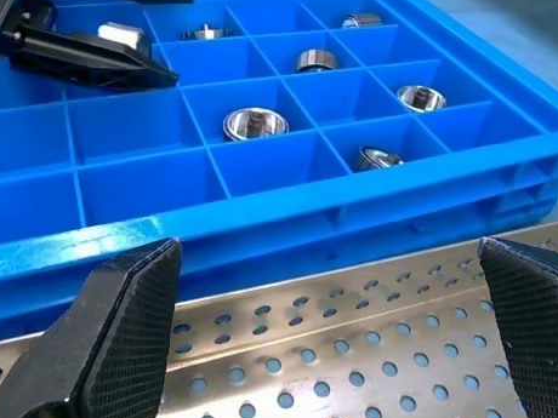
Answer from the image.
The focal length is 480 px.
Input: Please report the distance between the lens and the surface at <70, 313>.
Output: ~7.0 cm
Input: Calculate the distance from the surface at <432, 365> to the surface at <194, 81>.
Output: ~21.0 cm
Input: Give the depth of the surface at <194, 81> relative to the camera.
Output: ~29.9 cm
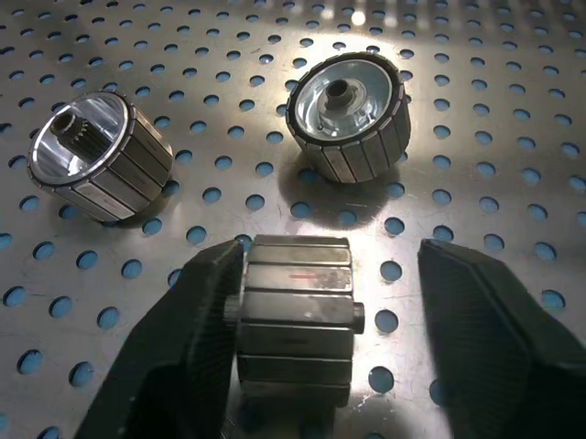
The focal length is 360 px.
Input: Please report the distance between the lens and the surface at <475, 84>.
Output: ~14.5 cm
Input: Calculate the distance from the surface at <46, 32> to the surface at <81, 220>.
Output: ~12.3 cm
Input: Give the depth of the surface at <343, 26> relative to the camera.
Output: ~16.9 cm
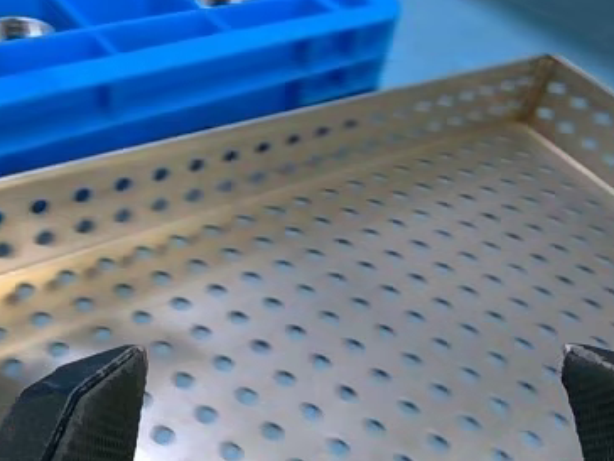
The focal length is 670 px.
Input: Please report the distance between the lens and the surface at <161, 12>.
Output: ~34.4 cm
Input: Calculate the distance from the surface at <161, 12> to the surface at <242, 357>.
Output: ~20.0 cm
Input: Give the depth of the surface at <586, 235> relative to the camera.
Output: ~31.6 cm
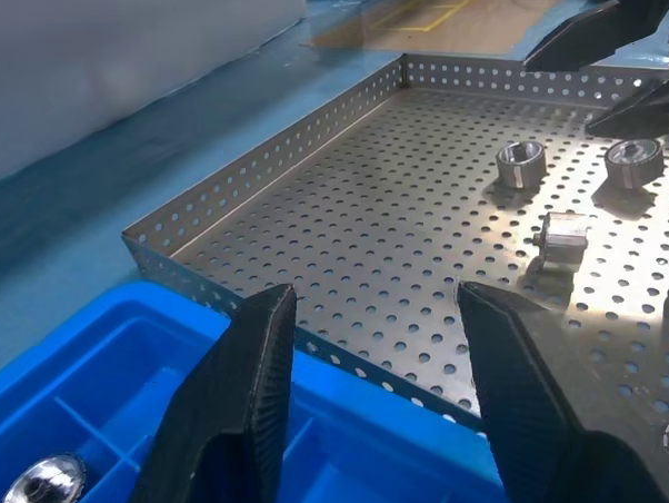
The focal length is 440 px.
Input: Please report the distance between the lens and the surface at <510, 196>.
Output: ~33.2 cm
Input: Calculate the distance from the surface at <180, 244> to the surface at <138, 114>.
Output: ~35.5 cm
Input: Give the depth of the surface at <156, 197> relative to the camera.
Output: ~40.9 cm
